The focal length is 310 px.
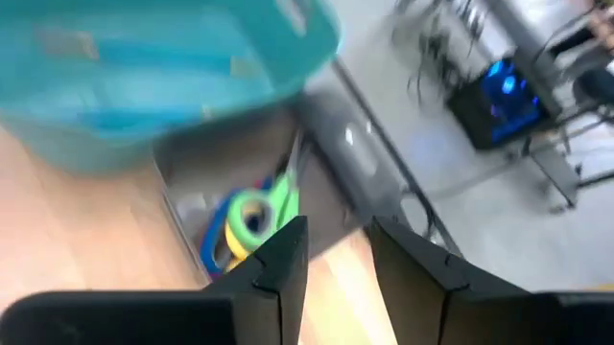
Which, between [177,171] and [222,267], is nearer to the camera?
[222,267]

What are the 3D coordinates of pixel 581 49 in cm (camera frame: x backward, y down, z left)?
(-192.7, -78.7, -171.5)

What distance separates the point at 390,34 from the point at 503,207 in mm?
1466

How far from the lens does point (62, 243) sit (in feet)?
0.733

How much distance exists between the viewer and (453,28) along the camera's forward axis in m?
2.747

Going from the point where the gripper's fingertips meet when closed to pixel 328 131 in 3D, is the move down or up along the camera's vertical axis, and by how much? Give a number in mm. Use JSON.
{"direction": "up", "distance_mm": 62}

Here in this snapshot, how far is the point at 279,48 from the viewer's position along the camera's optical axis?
13.84 inches

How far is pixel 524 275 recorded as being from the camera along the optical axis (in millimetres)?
1901

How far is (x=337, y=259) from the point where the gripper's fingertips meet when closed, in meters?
0.228

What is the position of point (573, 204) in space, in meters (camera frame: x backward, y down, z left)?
(-2.296, 0.222, -1.983)

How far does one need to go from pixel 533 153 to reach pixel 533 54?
720mm

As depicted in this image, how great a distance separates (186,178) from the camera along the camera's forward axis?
11.17 inches

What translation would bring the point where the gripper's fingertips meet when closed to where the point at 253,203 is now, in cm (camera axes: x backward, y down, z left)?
(-13.1, 0.4, 5.2)

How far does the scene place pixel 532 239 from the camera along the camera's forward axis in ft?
6.905

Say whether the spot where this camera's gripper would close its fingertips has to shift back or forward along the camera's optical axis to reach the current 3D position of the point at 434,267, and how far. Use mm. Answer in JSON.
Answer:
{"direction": "back", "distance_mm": 42}

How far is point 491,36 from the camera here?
97.88 inches

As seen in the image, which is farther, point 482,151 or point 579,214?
point 579,214

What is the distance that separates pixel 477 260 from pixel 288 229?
78.41 inches

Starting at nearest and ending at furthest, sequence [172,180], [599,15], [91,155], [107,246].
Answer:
[91,155]
[107,246]
[172,180]
[599,15]

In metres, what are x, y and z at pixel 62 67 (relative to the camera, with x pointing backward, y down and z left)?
(-0.269, -0.094, 0.214)

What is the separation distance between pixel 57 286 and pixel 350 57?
1971 millimetres

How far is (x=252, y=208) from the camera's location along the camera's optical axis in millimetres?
240

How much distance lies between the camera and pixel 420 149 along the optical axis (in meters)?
1.916

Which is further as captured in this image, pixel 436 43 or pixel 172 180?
pixel 436 43

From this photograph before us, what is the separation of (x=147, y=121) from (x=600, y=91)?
255.8cm

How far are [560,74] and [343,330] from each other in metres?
2.427

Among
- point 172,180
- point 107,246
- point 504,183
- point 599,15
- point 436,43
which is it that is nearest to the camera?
point 107,246
